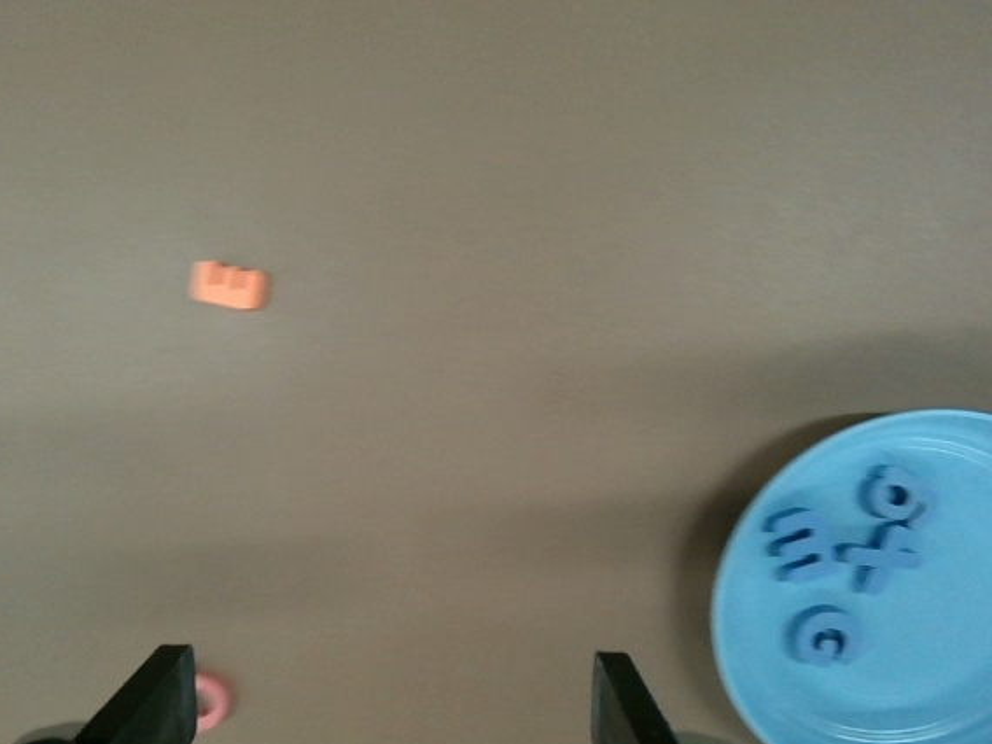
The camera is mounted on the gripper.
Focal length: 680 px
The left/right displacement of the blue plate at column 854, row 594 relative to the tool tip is twenty-three centimetres to the right.
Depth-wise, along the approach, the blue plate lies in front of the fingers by eighteen centimetres.
